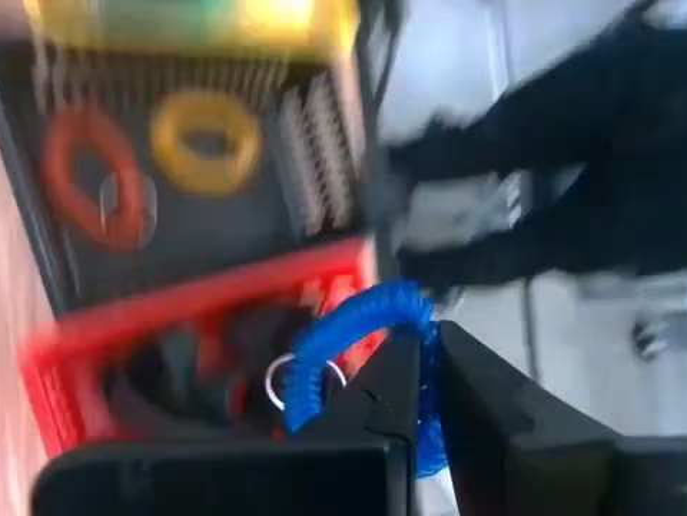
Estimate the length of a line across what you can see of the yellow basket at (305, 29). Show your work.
True span ≈ 15.4 cm
Opposite edges: (35, 30), (355, 30)
Apparent span = 355 − 35 = 320 px
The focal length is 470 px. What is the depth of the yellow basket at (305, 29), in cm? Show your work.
Depth = focal length × true span / apparent span = 470 × 15.4 / 320 = 22.6 cm
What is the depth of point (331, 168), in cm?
27.4
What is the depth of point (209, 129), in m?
0.264
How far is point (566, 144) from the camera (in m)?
0.826
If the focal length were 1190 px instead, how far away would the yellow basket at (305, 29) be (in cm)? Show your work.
Depth = focal length × true span / apparent span = 1190 × 15.4 / 320 = 57.3 cm
